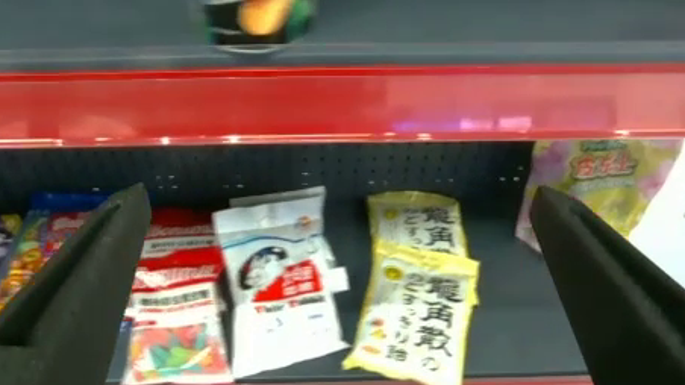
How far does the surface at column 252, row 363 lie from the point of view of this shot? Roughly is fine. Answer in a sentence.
The surface at column 252, row 363 has a depth from the camera of 56 cm.
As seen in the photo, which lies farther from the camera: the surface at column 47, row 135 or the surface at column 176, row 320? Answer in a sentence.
Of the surface at column 47, row 135 and the surface at column 176, row 320, the more remote from the camera is the surface at column 176, row 320.
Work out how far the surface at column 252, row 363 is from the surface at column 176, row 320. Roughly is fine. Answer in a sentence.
As the crow flies, the surface at column 252, row 363 to the surface at column 176, row 320 is 10 cm.
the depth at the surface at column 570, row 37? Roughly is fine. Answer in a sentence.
The camera sees the surface at column 570, row 37 at a depth of 28 cm.
